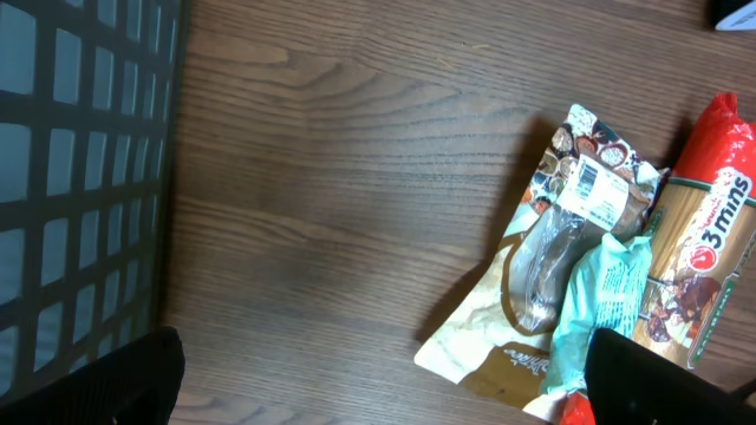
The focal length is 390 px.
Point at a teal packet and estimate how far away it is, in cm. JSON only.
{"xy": [610, 272], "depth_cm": 26.2}
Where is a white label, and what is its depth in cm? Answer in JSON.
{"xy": [594, 194], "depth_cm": 26.9}
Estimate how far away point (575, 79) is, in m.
0.298
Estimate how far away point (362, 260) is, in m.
0.308
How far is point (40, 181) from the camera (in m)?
0.152
